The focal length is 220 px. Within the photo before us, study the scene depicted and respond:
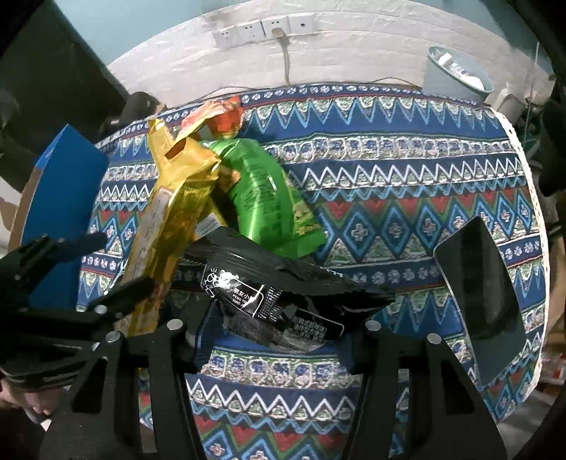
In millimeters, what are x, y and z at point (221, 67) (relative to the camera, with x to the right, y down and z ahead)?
(-199, -611, 644)

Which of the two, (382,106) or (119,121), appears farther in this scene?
(119,121)

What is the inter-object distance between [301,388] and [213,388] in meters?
0.08

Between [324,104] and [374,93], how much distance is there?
0.207 ft

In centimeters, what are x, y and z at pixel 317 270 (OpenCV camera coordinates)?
(2.1, 2.0, 10.0)

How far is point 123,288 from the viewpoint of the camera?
113 mm

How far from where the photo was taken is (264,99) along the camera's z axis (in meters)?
0.22

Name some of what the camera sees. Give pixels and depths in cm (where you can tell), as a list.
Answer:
- dark flat tablet (485, 279)
- pale bin (456, 74)
- black packet (283, 297): 8.6 cm
- green bag (268, 197): 14.7 cm

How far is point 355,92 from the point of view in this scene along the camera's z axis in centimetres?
20.3

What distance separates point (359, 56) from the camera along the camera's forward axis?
0.54m

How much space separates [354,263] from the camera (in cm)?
17.5

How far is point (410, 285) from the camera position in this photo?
155 millimetres

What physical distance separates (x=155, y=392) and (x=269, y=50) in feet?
2.79

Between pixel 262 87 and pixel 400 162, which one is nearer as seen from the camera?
pixel 400 162

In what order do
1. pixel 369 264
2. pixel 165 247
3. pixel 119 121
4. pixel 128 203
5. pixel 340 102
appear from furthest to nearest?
pixel 119 121
pixel 128 203
pixel 340 102
pixel 369 264
pixel 165 247

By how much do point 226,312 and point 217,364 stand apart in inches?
4.21

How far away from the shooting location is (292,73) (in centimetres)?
66.6

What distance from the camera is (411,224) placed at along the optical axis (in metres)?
0.17
